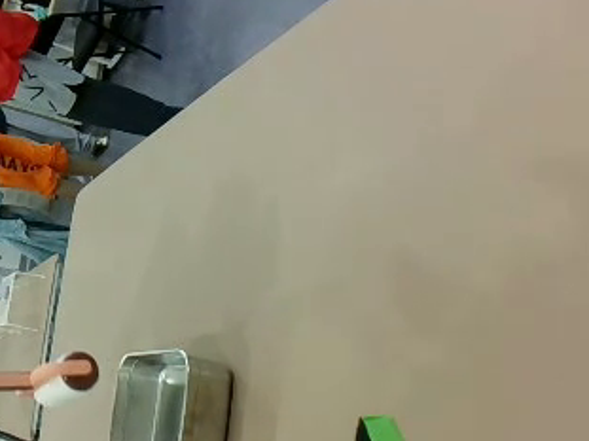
**Question:** How far is the point at (491, 337) from me, looking through this camera (inches)? Round it. Return JSON.
**Answer:** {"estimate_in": 17}

**Question:** what is the distance from camera to the point at (84, 313) minus the distance to the lint roller located at (61, 383)
In inches, please. Round it. Return JSON.
**Answer:** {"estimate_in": 18}

**Question:** Measure how much further back the point at (182, 313) is relative to the point at (491, 46). In inches, please. Round it. Return JSON.
**Answer:** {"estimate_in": 12}

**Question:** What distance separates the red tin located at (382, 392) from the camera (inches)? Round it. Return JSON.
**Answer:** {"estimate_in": null}

